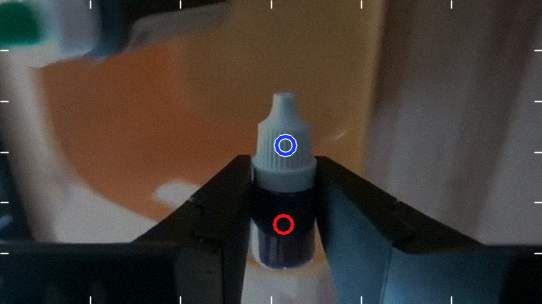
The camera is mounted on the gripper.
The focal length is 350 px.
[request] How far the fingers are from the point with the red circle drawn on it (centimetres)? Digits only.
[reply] 2.0
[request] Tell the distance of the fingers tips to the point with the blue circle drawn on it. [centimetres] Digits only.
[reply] 2.3
